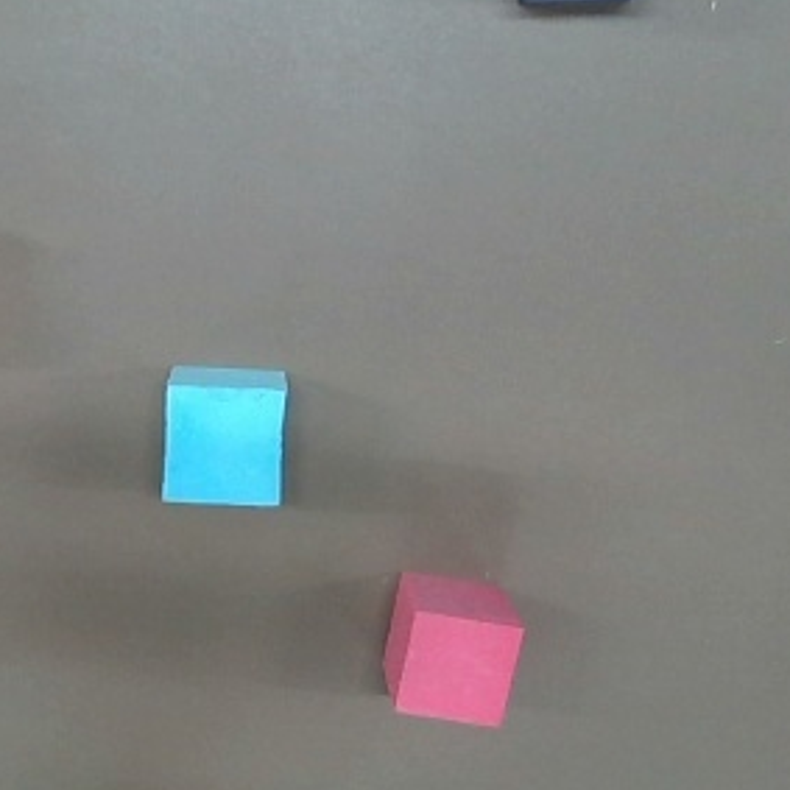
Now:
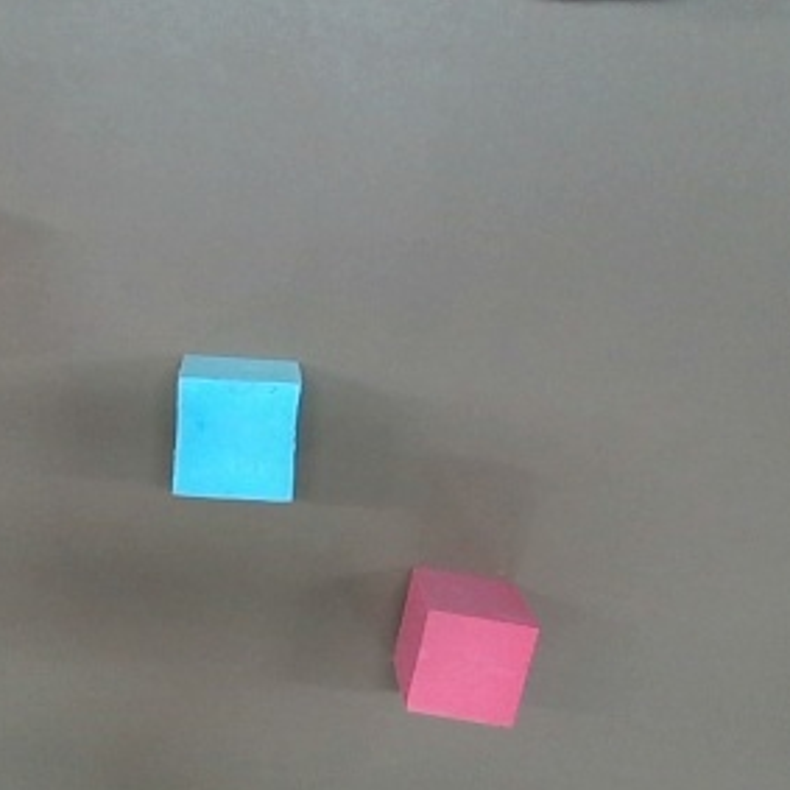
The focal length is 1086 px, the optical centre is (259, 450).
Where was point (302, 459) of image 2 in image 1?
[290, 465]
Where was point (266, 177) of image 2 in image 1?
[250, 191]
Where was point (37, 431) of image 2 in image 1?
[31, 442]
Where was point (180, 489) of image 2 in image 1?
[170, 496]
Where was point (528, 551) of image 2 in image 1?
[514, 554]
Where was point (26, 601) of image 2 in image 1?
[21, 610]
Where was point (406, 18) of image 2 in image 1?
[383, 36]
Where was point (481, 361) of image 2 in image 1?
[463, 368]
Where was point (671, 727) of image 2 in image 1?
[659, 727]
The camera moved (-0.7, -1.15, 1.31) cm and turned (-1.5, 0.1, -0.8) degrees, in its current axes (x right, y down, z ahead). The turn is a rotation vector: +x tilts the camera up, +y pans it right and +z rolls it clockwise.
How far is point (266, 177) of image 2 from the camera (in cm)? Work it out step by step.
Same point in image 1: (250, 191)
Lens distortion: small
Corrected for the turn = (250, 191) rotated by (1.5, -0.1, 0.8) degrees = (252, 161)
Disparity in y = 161 - 177 = -16 px
Pixels from centre = 161 - 450 = -289 px
Depth = (focal length * move down - pixels from centre * move ahead) / disparity = (1086 * (-1.15) - (-289) * 1.31) / (-16) = (-1248.9 - (-378.59)) / (-16) = -870.31 / (-16) = 54.4 cm
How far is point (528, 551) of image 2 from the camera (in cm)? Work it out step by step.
Same point in image 1: (514, 554)
Lens distortion: small
Corrected for the turn = (514, 554) rotated by (1.5, -0.1, 0.8) degrees = (510, 529)
Disparity in y = 529 - 551 = -22 px
Pixels from centre = 529 - 450 = 79 px
Depth = (focal length * move down - pixels from centre * move ahead) / disparity = (1086 * (-1.15) - 79 * 1.31) / (-22) = (-1248.9 - 103.49) / (-22) = -1352.39 / (-22) = 61.5 cm
